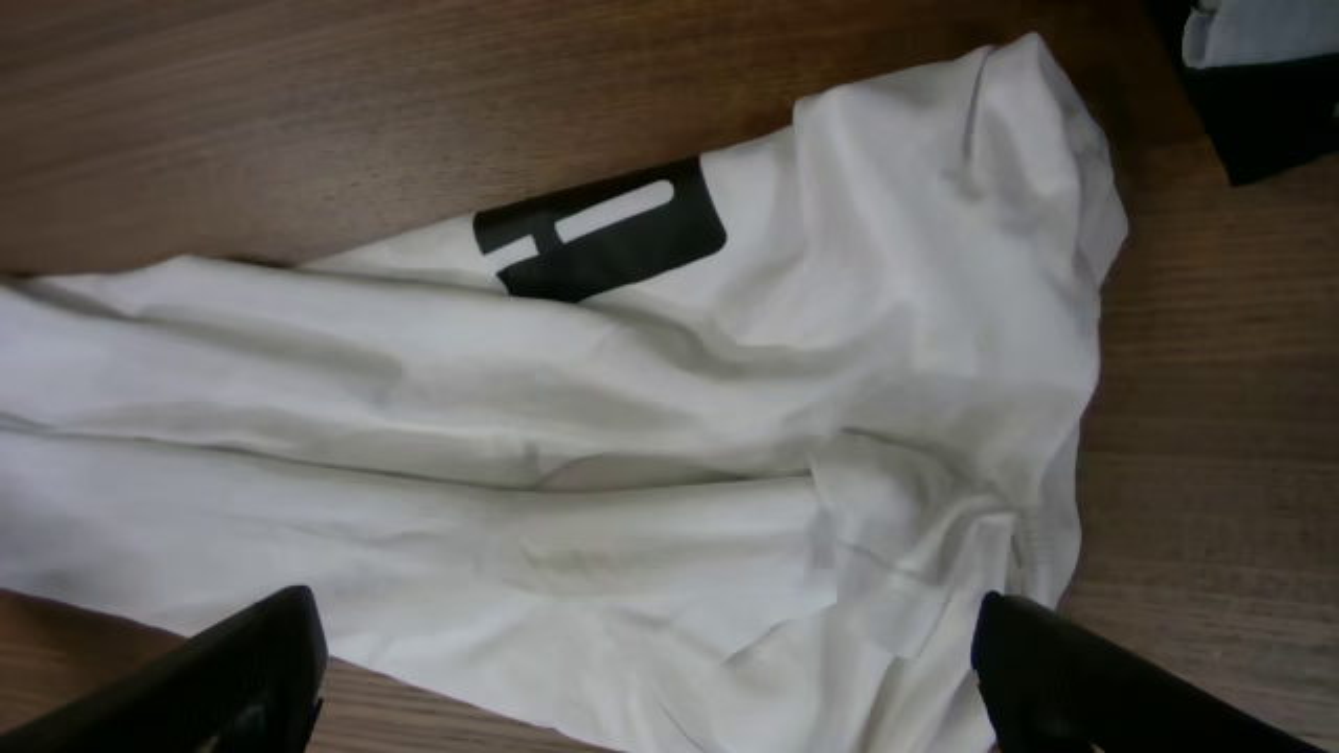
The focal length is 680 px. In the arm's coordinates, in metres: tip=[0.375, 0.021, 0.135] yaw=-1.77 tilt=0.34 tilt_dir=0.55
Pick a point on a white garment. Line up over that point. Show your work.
White garment: pixel (810, 398)
Where the gripper would land: (757, 416)
Error right in the image ~ 0.016 m
Error up in the image ~ 0.007 m
Image right, in the arm's axes = (cos(yaw), sin(yaw)) = (cos(-1.77), sin(-1.77)) = (-0.198, -0.980)
Image up, in the arm's axes = (-sin(yaw), cos(yaw)) = (0.980, -0.198)
Move = error right * image right + error up * image up = 0.016 * (-0.198, -0.980) + 0.007 * (0.980, -0.198) = (0.004, -0.017) m
Goal = tip + move = (0.375, 0.021) + (0.004, -0.017) = (0.379, 0.004) m
Length of the move = sqrt(0.004**2 + (-0.017)**2) = 0.017 m
Lined up before moving (within 0.02 m)? 0.017 < 0.02, so yes
